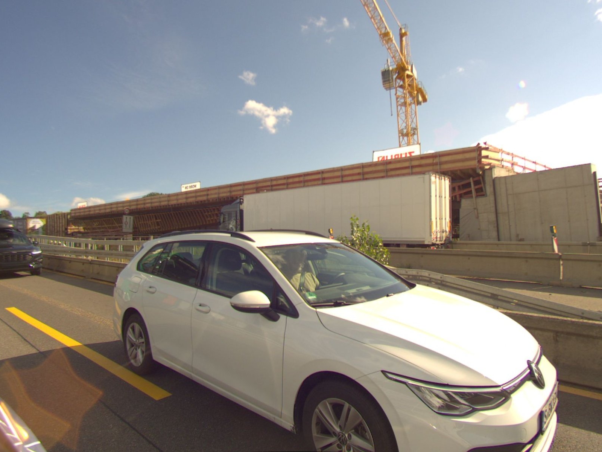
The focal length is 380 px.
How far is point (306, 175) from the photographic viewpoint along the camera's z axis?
29940 mm

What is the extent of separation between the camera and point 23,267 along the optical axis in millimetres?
12825

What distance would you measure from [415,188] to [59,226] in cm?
6604

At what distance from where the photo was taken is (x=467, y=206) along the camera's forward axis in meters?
18.7

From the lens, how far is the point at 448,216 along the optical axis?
55.3ft

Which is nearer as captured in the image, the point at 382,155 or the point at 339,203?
the point at 339,203

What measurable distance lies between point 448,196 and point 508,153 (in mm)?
10291

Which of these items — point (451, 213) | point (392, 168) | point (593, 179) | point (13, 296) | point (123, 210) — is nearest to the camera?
point (13, 296)

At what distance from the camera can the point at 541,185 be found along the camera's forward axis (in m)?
20.7

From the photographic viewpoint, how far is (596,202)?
19.2m

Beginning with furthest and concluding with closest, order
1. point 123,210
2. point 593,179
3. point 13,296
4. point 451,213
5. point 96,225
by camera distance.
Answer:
point 96,225
point 123,210
point 593,179
point 451,213
point 13,296

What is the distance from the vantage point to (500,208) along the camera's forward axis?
21.9m

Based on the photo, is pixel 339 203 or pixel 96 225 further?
pixel 96 225

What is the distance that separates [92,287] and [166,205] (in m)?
33.9

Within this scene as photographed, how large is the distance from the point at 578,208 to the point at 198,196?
31.8 metres

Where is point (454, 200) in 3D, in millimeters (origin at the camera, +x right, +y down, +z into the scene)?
(7062, -1111, 17274)

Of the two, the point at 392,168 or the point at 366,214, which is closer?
the point at 366,214

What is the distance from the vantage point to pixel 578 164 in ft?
64.8

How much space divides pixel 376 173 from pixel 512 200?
8.47 metres

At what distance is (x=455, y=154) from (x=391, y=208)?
700cm

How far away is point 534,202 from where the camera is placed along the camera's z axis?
2086 cm

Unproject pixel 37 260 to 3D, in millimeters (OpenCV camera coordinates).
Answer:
(-9370, 1205, 13322)

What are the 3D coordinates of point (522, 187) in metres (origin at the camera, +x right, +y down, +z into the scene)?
(12.53, -2.14, 21.29)
